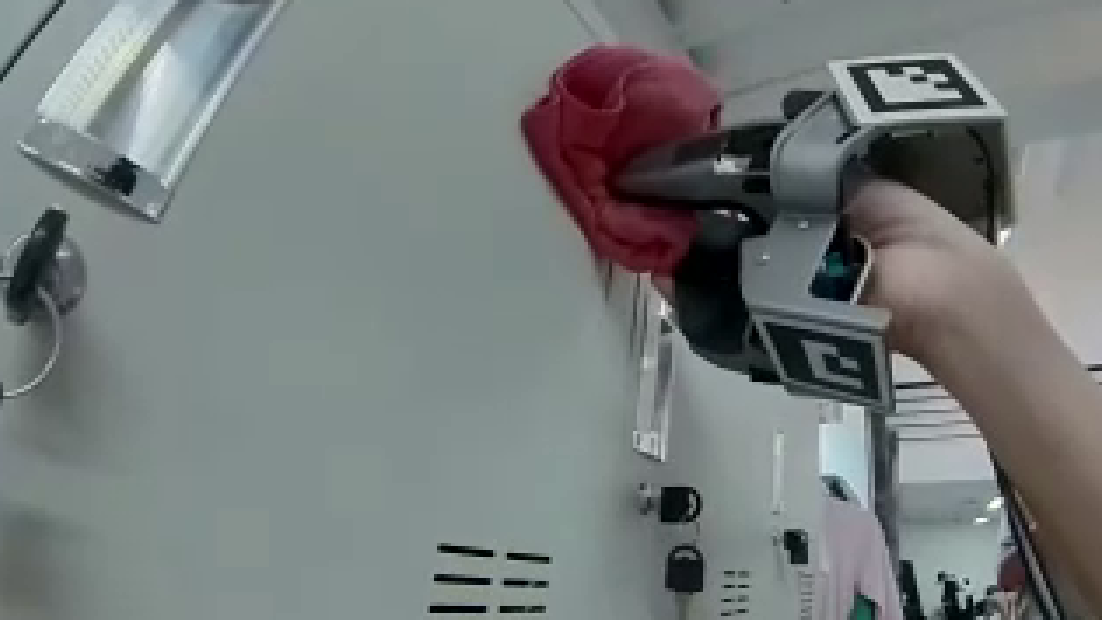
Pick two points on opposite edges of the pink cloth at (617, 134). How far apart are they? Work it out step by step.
Physical size: about 10.6 cm
Edge pixels: (592, 247), (637, 49)
Size in pixels = sqrt((637 - 592)^2 + (247 - 49)^2) = 203 px
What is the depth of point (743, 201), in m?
0.239
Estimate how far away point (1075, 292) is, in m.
3.857
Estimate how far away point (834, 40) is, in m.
1.294
